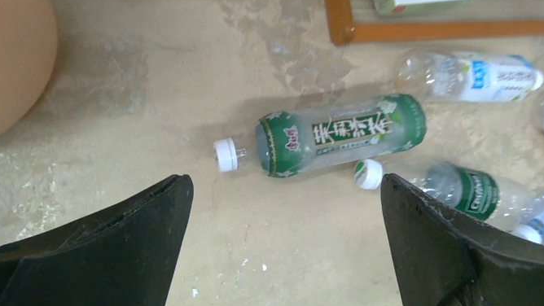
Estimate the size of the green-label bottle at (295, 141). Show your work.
Physical size ≈ 21.6 cm
Edges: (217, 157), (424, 115)
Apparent size = √((424 − 217)² + (157 − 115)²) = 211 px
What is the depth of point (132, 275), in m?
0.095
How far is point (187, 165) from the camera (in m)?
0.348
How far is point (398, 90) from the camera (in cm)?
43.6
